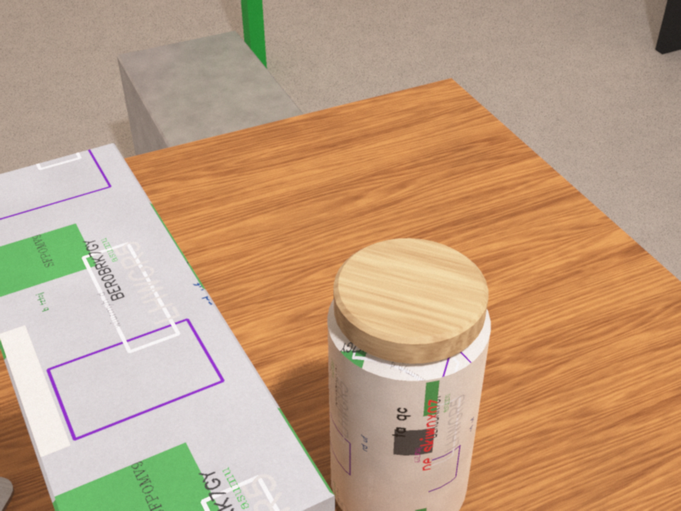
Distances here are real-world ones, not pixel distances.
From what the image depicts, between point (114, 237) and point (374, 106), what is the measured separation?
0.501 meters

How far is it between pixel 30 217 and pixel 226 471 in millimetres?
114

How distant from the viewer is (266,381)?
0.505 metres

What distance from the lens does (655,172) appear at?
223.9 centimetres

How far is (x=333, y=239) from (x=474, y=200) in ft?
0.363

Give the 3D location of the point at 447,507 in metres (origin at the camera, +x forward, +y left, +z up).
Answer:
(0.416, -0.051, -0.119)

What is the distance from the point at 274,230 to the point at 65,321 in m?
0.382

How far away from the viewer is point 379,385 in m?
0.353

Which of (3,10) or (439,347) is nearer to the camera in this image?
(439,347)

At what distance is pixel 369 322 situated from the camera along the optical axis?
13.53 inches

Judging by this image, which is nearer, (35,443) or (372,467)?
(35,443)

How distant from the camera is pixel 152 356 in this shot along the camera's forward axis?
0.722 feet

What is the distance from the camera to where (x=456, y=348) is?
0.346 meters

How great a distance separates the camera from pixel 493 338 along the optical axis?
0.530 meters

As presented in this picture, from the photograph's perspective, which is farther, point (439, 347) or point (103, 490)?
point (439, 347)

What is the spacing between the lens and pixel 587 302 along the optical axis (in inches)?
21.76

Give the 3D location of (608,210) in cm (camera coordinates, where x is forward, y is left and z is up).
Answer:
(211.9, -64.7, 10.9)

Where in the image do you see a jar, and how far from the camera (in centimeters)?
[405,375], 34.7 centimeters
